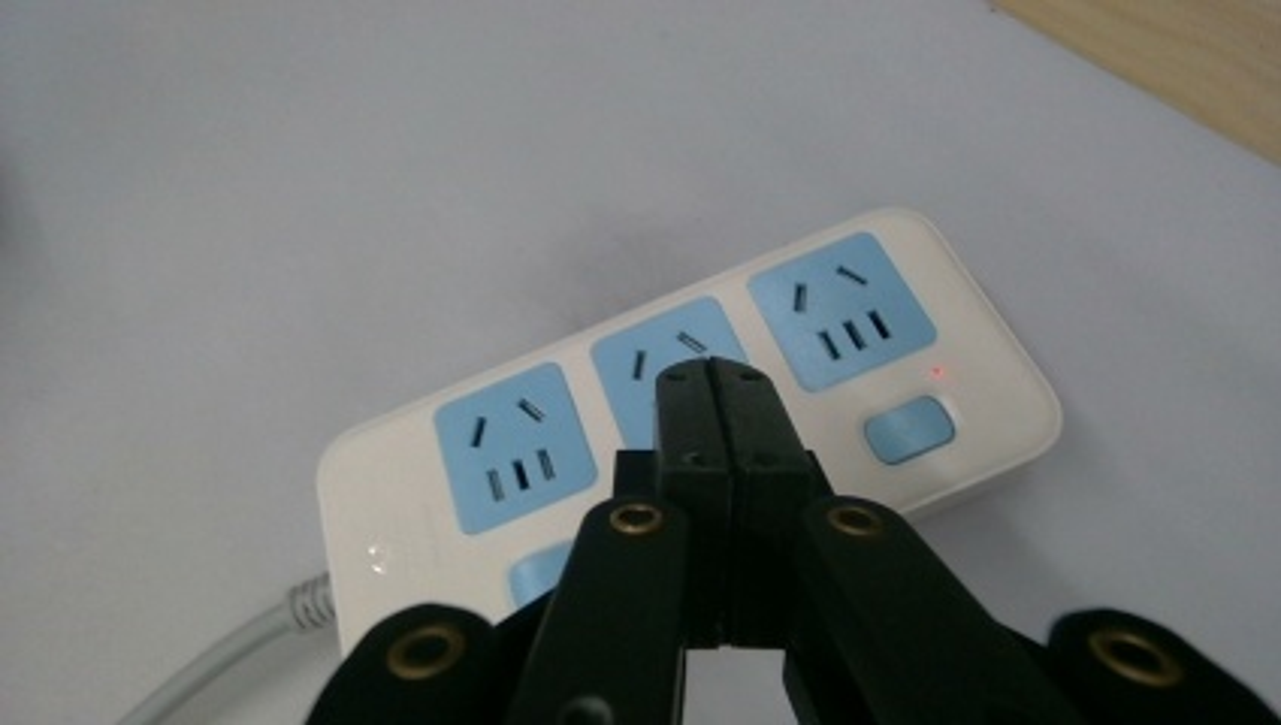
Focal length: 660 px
(1) What's the span of the end switch at (910,424) along its longest direction? [millimetres]
Solution: 19 millimetres
(2) How much distance lies between the end switch at (910,424) and the strip at (530,454), point to point? [millimetres]
Solution: 86 millimetres
(3) width of the end switch at (910,424)? [millimetres]
Solution: 12 millimetres
